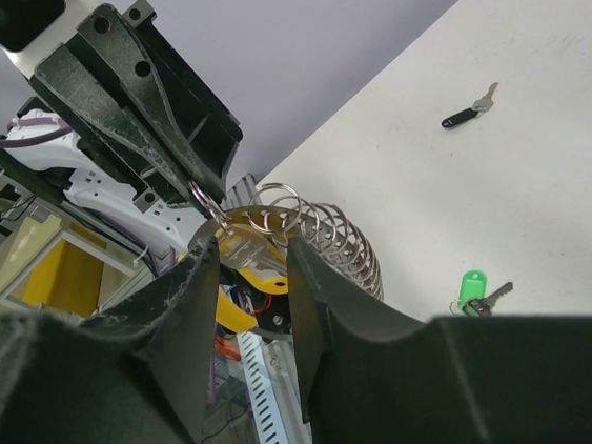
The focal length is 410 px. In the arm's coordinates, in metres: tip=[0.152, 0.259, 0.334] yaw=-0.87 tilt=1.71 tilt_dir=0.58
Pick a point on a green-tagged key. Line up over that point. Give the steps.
Green-tagged key: at (473, 281)
Going straight down, the gripper lands: below the image
Error right in the image ≈ 0.020 m
Error up in the image ≈ 0.157 m
Image right, in the arm's axes = (cos(yaw), sin(yaw)) = (cos(-0.87), sin(-0.87)) = (0.645, -0.764)
Image up, in the arm's axes = (-sin(yaw), cos(yaw)) = (0.764, 0.645)
Move = error right · image right + error up · image up = 0.020 · (0.645, -0.764) + 0.157 · (0.764, 0.645) = (0.133, 0.086) m
New position = tip + move = (0.152, 0.259) + (0.133, 0.086) = (0.285, 0.345) m
Distance to move = √(0.133² + 0.086²) = 0.158 m
Lined up before the move (within 0.02 m)? 0.158 ≥ 0.02, so no
